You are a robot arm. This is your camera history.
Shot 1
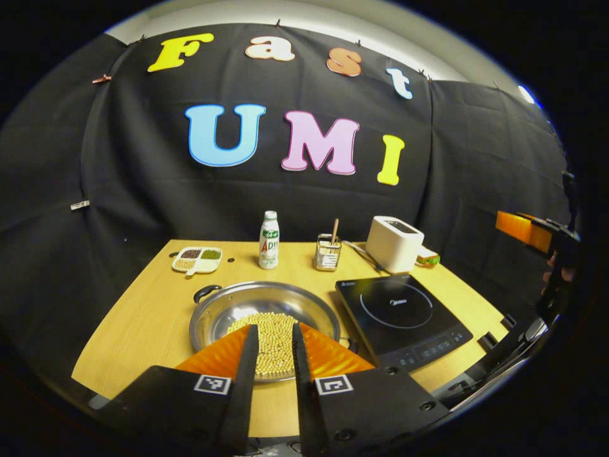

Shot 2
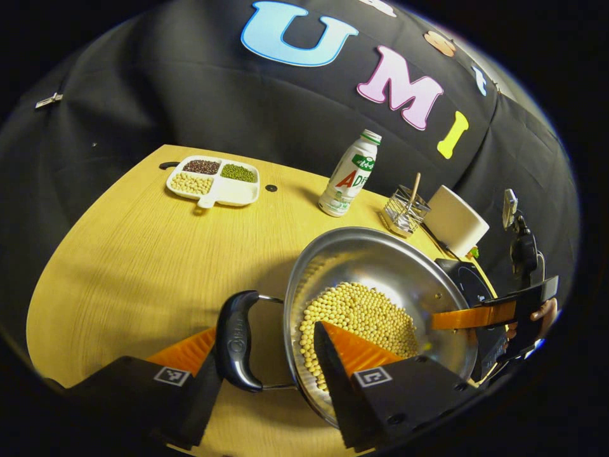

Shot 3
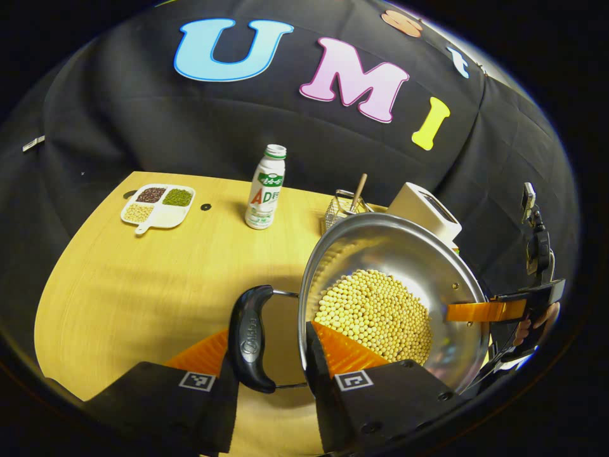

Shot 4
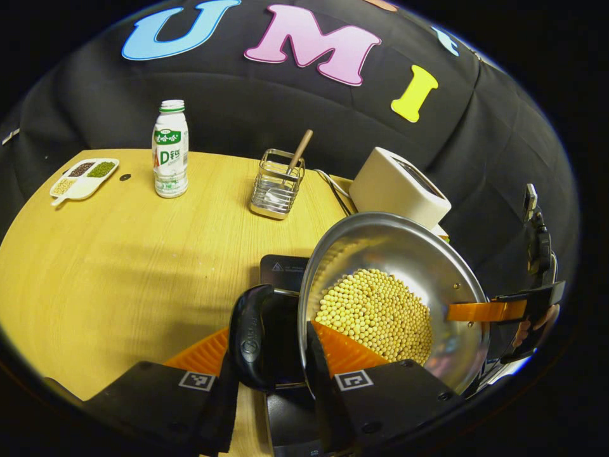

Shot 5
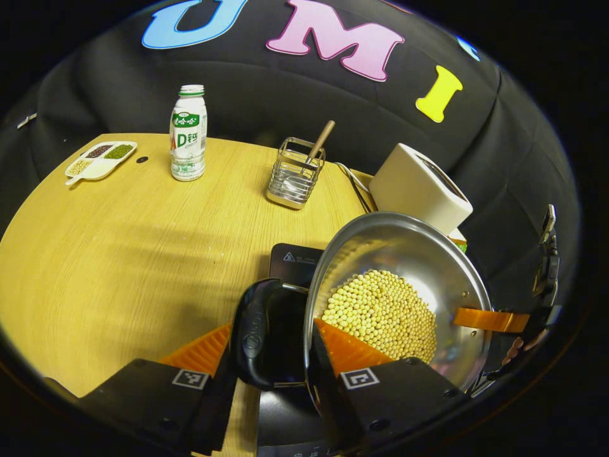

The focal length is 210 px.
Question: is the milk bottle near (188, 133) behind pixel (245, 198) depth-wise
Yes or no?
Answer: No.

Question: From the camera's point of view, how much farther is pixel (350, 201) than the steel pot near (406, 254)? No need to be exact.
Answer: 19 centimeters.

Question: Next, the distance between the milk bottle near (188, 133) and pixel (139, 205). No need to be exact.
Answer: roughly 16 centimeters

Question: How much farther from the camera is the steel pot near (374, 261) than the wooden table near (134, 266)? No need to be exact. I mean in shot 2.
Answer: I'd say 11 centimeters.

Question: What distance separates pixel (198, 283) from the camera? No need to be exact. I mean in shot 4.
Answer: Looks like 23 centimeters.

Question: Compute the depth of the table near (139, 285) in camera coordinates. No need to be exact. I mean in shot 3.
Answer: 24 centimeters.

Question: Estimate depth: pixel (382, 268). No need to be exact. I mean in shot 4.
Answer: Maybe 26 centimeters.

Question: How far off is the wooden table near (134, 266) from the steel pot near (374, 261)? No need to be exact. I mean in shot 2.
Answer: Looks like 30 centimeters.

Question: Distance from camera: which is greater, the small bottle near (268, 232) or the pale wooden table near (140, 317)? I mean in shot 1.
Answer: The small bottle, I'd say.

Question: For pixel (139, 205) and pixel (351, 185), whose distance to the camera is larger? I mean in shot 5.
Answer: Pixel (351, 185).

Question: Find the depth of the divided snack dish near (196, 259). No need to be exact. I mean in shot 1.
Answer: The camera is 60 centimeters from the divided snack dish near (196, 259).

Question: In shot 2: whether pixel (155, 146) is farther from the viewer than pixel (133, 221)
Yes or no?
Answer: Yes.

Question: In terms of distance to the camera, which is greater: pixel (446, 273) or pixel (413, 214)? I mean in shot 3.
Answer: That would be pixel (413, 214).

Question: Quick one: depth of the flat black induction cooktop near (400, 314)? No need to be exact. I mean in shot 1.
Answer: 40 centimeters or so.

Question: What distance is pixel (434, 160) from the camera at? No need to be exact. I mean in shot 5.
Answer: Roughly 66 centimeters from the viewpoint.

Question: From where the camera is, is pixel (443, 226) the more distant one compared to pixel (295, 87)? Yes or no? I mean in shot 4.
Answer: Yes.

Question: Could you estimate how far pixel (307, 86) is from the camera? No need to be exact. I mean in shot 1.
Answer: 73 centimeters or so.

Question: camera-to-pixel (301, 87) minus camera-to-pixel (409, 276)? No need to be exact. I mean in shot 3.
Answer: 20 centimeters more distance.

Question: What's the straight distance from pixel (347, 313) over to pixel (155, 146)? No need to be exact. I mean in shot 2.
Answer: Roughly 63 centimeters in a straight line.

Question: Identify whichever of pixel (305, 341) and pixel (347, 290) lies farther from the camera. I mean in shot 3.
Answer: Probably pixel (347, 290).

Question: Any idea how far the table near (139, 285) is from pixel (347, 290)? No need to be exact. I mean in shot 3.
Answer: roughly 32 centimeters

